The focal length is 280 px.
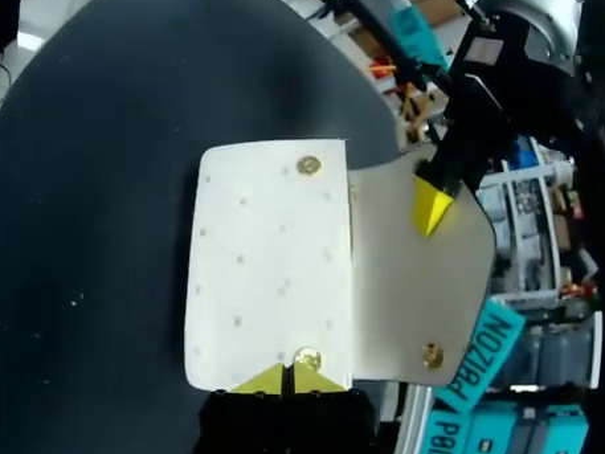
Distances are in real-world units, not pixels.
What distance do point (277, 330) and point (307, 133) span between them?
320 millimetres

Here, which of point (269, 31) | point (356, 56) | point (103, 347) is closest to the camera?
point (103, 347)

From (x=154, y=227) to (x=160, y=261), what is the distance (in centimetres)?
3.2

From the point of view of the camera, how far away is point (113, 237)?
0.201m

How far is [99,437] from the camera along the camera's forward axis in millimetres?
142

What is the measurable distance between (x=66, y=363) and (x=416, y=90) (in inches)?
150.96

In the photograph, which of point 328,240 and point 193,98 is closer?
point 328,240

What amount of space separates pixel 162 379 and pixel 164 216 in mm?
154

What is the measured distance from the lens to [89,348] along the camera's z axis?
16.5cm

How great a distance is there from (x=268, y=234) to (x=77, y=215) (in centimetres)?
16.5

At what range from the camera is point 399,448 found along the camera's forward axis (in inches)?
26.83

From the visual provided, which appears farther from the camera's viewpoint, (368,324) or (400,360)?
(368,324)

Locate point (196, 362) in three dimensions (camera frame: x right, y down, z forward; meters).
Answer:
(-0.081, 0.102, 0.186)

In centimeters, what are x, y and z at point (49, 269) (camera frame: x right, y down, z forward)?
(-20.0, 2.7, 15.3)

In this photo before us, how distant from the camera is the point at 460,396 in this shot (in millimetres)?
648

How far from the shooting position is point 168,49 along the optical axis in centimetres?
26.2

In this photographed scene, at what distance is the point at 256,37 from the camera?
14.76 inches

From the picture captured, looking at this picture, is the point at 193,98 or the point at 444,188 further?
the point at 193,98

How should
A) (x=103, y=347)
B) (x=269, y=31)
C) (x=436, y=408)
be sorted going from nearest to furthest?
(x=103, y=347), (x=269, y=31), (x=436, y=408)

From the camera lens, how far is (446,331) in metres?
0.174

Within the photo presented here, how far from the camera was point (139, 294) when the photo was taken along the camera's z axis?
21.0cm

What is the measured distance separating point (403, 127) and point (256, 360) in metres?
3.082

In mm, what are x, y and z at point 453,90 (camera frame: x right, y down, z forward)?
(108, -100, 163)
